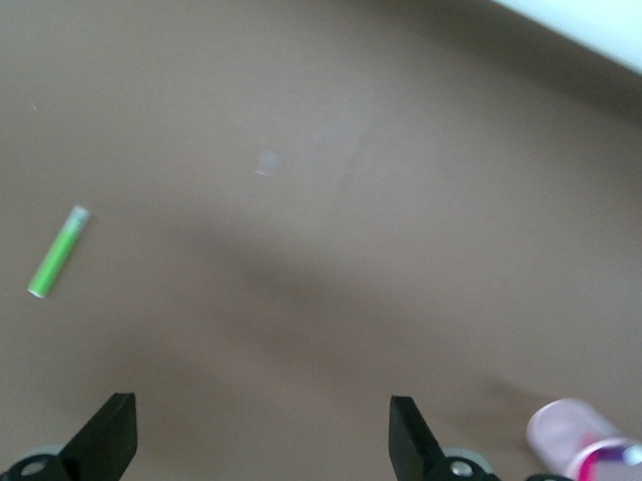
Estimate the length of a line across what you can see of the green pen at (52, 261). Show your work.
Physical size ~ 13.5 cm
Opposite edges: (34, 295), (83, 208)
Size in pixels = sqrt((83 - 34)**2 + (295 - 208)**2) = 100 px
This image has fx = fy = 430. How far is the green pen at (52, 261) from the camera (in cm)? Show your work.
Distance = focal length * physical size / size in pixels = 430 * 13.5 / 100 = 58.0 cm
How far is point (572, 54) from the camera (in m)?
0.491
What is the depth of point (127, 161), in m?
0.538
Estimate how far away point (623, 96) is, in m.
0.493
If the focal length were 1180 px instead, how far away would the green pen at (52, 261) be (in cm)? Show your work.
Distance = focal length * physical size / size in pixels = 1180 * 13.5 / 100 = 159.3 cm
